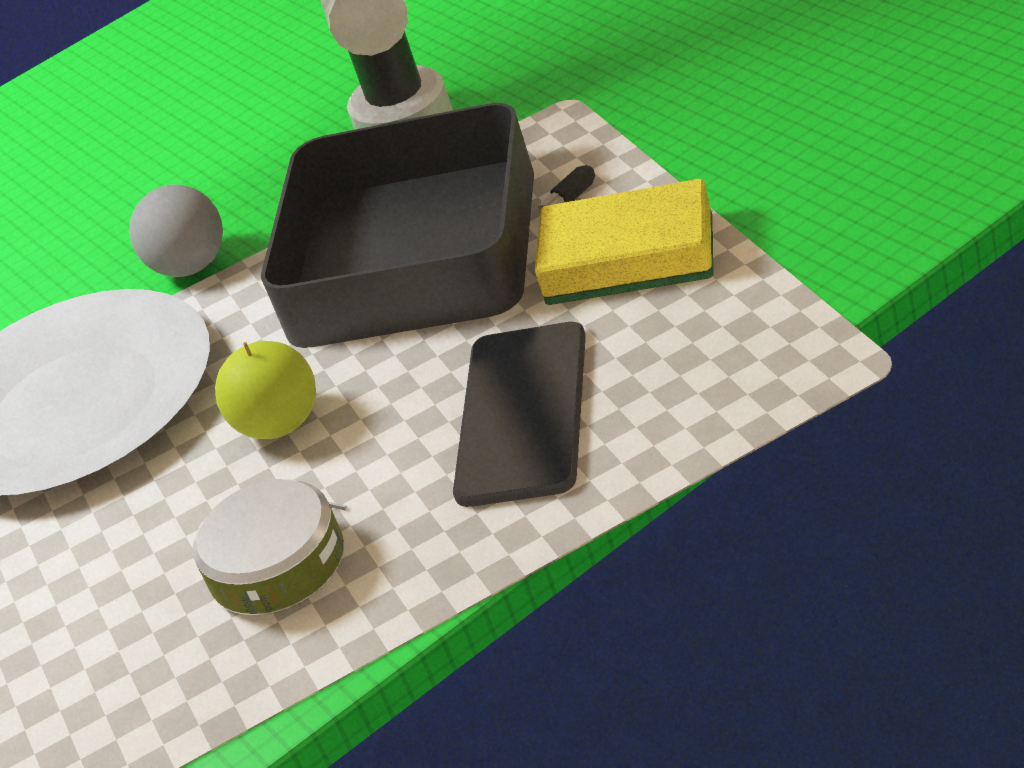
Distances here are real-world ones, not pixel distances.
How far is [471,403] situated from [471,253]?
0.11 metres

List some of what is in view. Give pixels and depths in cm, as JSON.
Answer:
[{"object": "can", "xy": [268, 546], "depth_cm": 114.7}, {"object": "sponge", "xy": [625, 242], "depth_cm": 129.0}]

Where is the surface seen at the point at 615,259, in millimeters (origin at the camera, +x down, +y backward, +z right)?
(-80, -1282, 67)

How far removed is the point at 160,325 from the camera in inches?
54.73

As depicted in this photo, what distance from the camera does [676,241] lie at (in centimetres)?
127.6

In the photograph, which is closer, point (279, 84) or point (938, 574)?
point (279, 84)

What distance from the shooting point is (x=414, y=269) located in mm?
1296

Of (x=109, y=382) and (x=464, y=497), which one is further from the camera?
(x=109, y=382)

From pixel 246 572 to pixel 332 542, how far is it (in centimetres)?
5.5

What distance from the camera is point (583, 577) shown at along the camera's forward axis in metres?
2.46

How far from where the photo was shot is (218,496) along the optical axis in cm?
125.0

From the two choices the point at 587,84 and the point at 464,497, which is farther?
the point at 587,84

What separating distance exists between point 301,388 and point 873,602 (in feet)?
3.99

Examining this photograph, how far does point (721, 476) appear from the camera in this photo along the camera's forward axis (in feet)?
8.31

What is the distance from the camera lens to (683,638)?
234.1cm

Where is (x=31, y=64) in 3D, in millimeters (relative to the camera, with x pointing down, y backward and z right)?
(-635, -3946, -954)

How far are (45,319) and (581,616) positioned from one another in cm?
112.0

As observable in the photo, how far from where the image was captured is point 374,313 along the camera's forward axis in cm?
132.2
